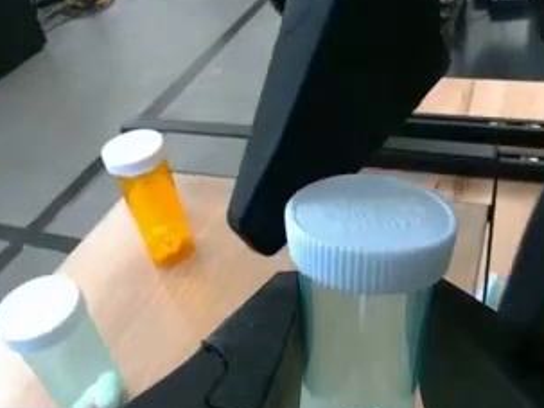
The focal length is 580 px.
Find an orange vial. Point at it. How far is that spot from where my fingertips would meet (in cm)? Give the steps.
Where the fingertips would meet: pixel (368, 302), depth ≈ 11.0 cm
Orange vial: pixel (133, 157), depth ≈ 24.6 cm
Ahead = object depth - fingertip depth = 24.6 - 11.0 = 13.6 cm
Right of the fingertips ≈ -8.6 cm
Down from the fingertips ≈ -3.7 cm
Distance = √(ahead² + right² + down²) = √(13.6² + (-8.6)² + (-3.7)²) = 16.5 cm
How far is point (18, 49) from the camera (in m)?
3.112
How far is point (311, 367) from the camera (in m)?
0.097
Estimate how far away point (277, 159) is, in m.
0.105
